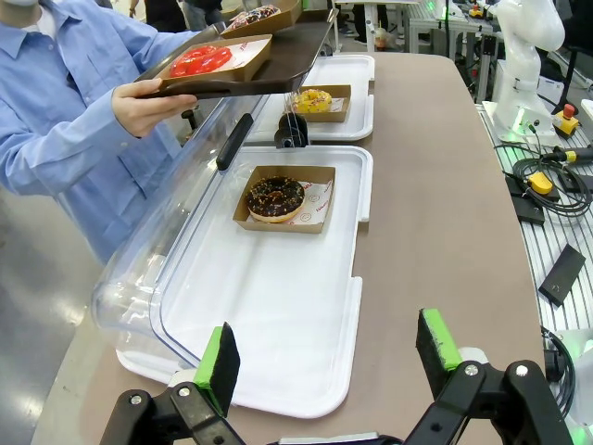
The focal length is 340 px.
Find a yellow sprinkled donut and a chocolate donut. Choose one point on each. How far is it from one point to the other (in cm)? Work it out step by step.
Yellow sprinkled donut: pixel (311, 101), depth ~ 71.7 cm
Chocolate donut: pixel (274, 198), depth ~ 52.4 cm
Offset in the image plane ~ 24.6 cm
Depth offset = 71.7 - 52.4 = 19.3 cm
Distance = sqrt(offset in the image plane**2 + depth offset**2) = sqrt(24.6**2 + 19.3**2) = 31.3 cm
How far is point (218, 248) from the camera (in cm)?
50.8
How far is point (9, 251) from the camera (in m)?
1.942
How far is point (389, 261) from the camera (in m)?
0.452
